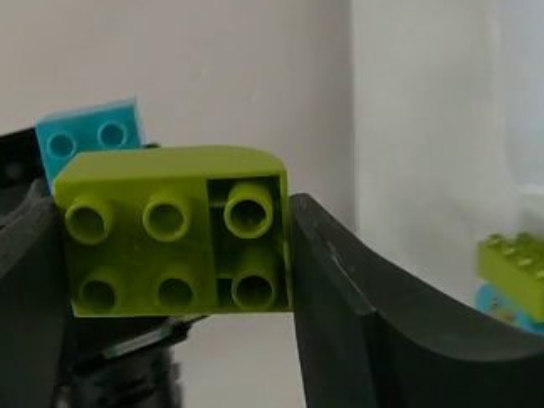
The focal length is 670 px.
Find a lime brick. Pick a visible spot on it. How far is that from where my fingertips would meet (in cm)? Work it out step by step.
Where the fingertips would meet: at (181, 208), depth ≈ 14.9 cm
Lime brick: at (173, 230), depth ≈ 13.0 cm
Forward = object depth - fingertip depth = 13.0 - 14.9 = -1.9 cm
Right of the fingertips ≈ -0.1 cm
Down from the fingertips ≈ 0.2 cm
Distance = √(forward² + right² + down²) = √((-1.9)² + (-0.1)² + 0.2²) = 1.9 cm
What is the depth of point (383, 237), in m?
0.641
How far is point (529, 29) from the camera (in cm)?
30.9
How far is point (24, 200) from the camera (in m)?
0.296
